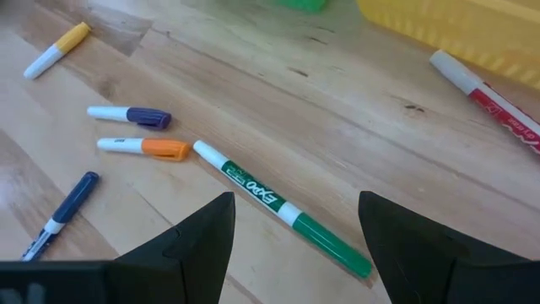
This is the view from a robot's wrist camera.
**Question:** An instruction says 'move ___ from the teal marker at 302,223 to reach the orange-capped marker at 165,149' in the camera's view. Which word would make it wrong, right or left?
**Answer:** right

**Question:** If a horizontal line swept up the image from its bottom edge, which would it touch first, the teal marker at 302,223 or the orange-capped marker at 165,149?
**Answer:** the teal marker

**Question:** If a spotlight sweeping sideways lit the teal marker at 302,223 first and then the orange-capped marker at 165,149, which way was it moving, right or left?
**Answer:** left

